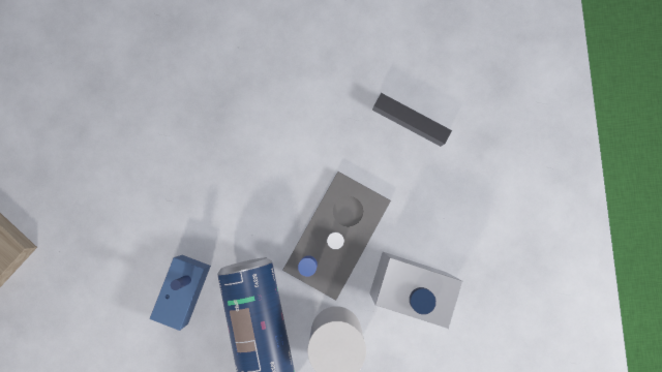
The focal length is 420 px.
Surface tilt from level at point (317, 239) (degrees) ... 0°
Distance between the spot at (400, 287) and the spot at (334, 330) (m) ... 0.07 m
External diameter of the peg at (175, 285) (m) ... 0.01 m
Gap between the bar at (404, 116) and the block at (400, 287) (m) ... 0.12 m
